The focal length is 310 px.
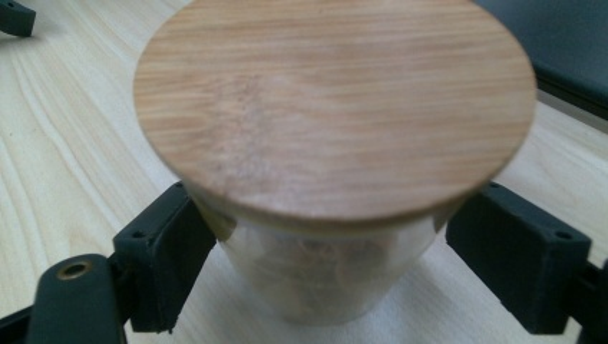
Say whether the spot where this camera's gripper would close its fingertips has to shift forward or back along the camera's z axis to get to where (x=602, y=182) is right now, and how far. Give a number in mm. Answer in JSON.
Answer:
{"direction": "forward", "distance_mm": 24}

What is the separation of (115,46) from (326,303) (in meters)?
0.216

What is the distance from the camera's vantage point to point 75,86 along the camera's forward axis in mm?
183

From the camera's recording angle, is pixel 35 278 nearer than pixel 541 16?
Yes

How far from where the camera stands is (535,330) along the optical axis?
6.3 cm

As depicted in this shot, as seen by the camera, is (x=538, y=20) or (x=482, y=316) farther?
(x=538, y=20)

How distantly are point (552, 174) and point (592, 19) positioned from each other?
0.127 meters

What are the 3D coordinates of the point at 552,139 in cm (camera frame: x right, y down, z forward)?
(12.1, -1.6, 15.1)

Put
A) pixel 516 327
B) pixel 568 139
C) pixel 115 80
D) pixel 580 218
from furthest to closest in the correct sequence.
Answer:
1. pixel 115 80
2. pixel 568 139
3. pixel 580 218
4. pixel 516 327

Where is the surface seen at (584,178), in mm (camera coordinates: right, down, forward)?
(125, 3, 138)

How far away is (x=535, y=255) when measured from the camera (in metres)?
0.061

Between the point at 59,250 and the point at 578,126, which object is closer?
the point at 59,250

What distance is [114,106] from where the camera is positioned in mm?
171

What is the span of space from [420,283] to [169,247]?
8.9cm

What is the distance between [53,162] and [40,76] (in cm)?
7.8

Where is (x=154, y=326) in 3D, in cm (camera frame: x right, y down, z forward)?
(-3.2, 3.3, 6.6)

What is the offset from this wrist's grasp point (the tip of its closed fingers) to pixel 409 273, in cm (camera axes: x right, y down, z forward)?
(3.1, 3.1, 0.3)

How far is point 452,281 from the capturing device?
11.4cm

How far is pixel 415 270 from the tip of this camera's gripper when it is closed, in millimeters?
45

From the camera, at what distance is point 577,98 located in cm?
15.9

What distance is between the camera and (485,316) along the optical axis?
4.20 inches

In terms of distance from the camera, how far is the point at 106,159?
5.86 inches

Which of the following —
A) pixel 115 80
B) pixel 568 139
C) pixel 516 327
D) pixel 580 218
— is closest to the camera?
pixel 516 327

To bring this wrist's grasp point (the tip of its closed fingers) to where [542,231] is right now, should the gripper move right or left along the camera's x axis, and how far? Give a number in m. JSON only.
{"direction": "right", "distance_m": 0.038}

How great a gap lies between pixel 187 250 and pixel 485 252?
0.073 m

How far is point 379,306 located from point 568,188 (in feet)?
0.331

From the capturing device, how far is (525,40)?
0.181 m
